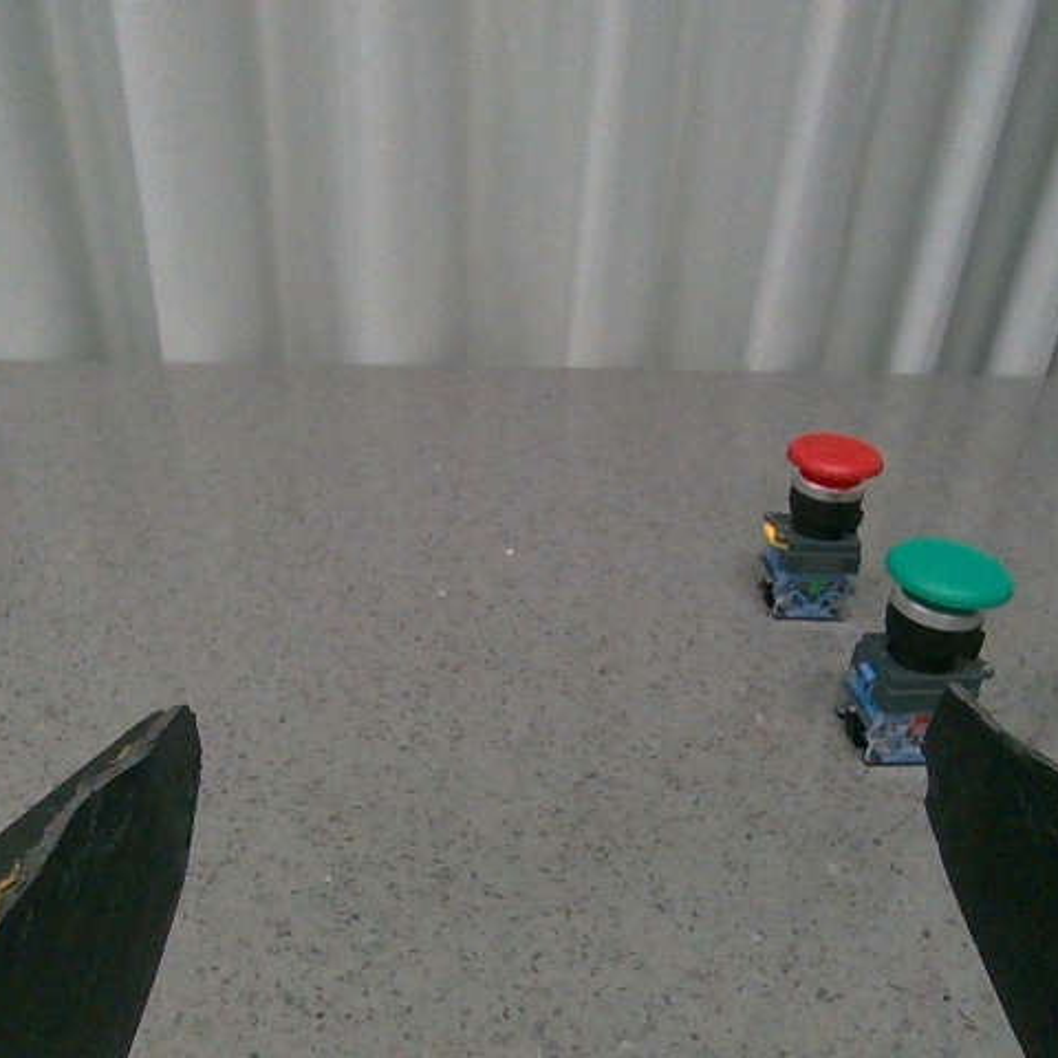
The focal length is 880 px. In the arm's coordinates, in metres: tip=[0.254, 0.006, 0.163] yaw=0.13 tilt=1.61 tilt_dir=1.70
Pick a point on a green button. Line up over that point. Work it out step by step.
Green button: pixel (944, 574)
Going straight down, the gripper lands: below the image
Offset right in the image: about 0.146 m
Offset up in the image: about 0.162 m
Image right, in the arm's axes = (cos(yaw), sin(yaw)) = (cos(0.13), sin(0.13)) = (0.992, 0.130)
Image up, in the arm's axes = (-sin(yaw), cos(yaw)) = (-0.130, 0.992)
Move = offset right * image right + offset up * image up = 0.146 * (0.992, 0.130) + 0.162 * (-0.130, 0.992) = (0.124, 0.180) m
Goal = tip + move = (0.254, 0.006) + (0.124, 0.180) = (0.378, 0.186) m
Length of the move = sqrt(0.124^2 + 0.180^2) = 0.219 m
Lined up to begin with (within 0.02 m)? 0.219 >= 0.02, so no
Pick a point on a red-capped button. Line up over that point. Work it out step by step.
Red-capped button: pixel (836, 461)
Going straight down, the gripper lands: below the image
Offset right in the image: about 0.142 m
Offset up in the image: about 0.247 m
Image right, in the arm's axes = (cos(yaw), sin(yaw)) = (cos(0.13), sin(0.13)) = (0.992, 0.130)
Image up, in the arm's axes = (-sin(yaw), cos(yaw)) = (-0.130, 0.992)
Move = offset right * image right + offset up * image up = 0.142 * (0.992, 0.130) + 0.247 * (-0.130, 0.992) = (0.109, 0.263) m
Goal = tip + move = (0.254, 0.006) + (0.109, 0.263) = (0.363, 0.269) m
Length of the move = sqrt(0.109^2 + 0.263^2) = 0.285 m
Lined up to begin with (within 0.02 m)? 0.285 >= 0.02, so no
